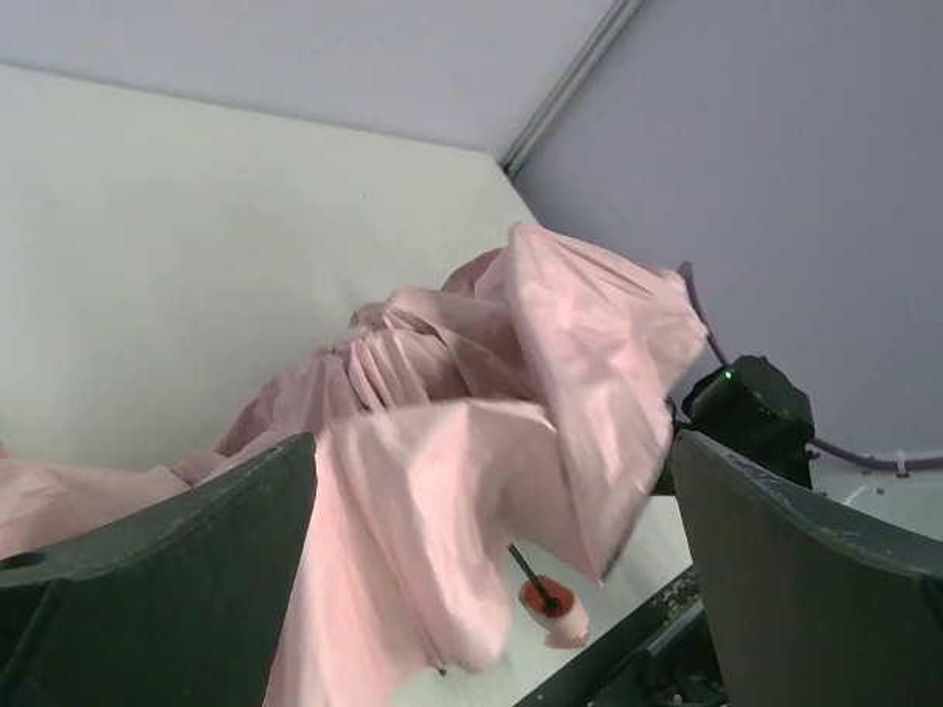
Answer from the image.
<question>What advance is still needed to bring the fingertips level with the pink fabric at (484, 411)? A rough figure will do. Tell me briefly.</question>
<answer>Something like 80 millimeters.</answer>
<question>How far should you strafe to line up with the pink fabric at (484, 411)? A rough figure will do. Tell me briefly.</question>
<answer>For the pink fabric at (484, 411): 6 millimeters left.</answer>
